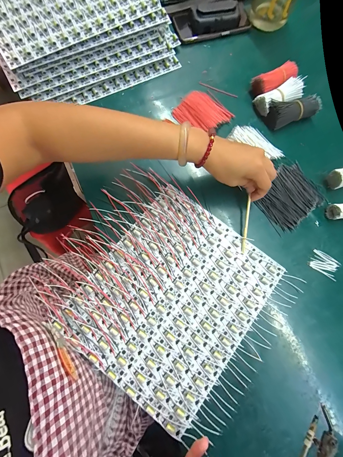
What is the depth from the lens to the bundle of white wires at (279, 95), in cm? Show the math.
Edges: (253, 105), (306, 77)
Actual size across the view ~ 11.7 cm
Size in pixels = sqrt((306 - 253)**2 + (105 - 77)**2) = 60 px
Focal length ~ 220 px
Distance = focal length * actual size / size in pixels = 220 * 11.7 / 60 = 42.9 cm
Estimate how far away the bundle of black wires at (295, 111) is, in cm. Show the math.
Edges: (262, 120), (320, 98)
Actual size across the view ~ 11.8 cm
Size in pixels = sqrt((320 - 262)**2 + (120 - 98)**2) = 62 px
Distance = focal length * actual size / size in pixels = 220 * 11.8 / 62 = 41.9 cm
